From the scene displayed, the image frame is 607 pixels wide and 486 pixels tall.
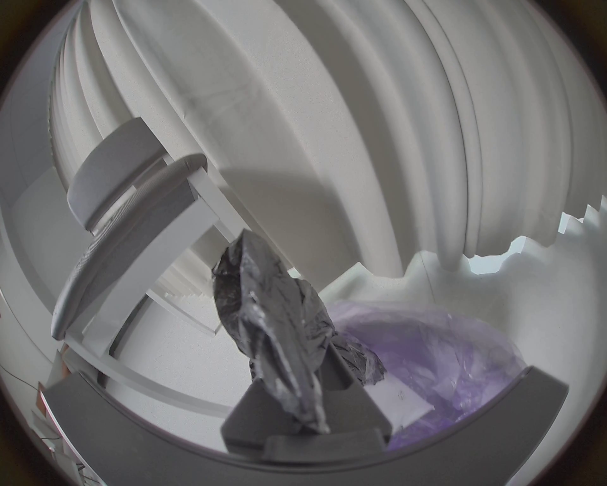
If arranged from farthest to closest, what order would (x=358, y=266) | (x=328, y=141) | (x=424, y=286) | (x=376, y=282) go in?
(x=358, y=266) → (x=376, y=282) → (x=424, y=286) → (x=328, y=141)

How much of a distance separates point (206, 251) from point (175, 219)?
1.512 feet

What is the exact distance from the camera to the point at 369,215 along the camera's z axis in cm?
28.6

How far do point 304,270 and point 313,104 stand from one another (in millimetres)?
349

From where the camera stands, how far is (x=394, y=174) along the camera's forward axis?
0.838 ft

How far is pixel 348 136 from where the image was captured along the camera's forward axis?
0.202m

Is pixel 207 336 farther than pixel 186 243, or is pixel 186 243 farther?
pixel 207 336

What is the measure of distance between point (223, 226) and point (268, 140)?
0.184m

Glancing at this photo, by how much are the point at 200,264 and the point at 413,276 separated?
2.667ft

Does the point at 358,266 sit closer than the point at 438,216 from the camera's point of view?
No

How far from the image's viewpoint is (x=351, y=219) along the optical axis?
0.333 m

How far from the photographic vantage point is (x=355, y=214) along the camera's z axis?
0.310m

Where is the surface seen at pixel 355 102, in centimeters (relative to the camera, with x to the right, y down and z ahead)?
(7.1, -19.5, 17.7)

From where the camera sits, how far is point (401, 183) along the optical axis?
0.272 m

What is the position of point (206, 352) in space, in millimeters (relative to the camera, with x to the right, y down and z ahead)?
(-378, 425, 512)

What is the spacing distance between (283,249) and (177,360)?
768 millimetres

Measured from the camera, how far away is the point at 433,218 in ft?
0.934

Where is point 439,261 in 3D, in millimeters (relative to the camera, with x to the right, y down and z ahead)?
(338, 43, 336)

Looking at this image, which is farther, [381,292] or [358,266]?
[358,266]

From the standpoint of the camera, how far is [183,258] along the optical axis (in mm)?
642

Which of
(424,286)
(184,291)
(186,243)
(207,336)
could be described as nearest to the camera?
(186,243)

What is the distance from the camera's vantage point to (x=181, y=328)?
733 millimetres

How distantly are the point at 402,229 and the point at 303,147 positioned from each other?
0.840 ft
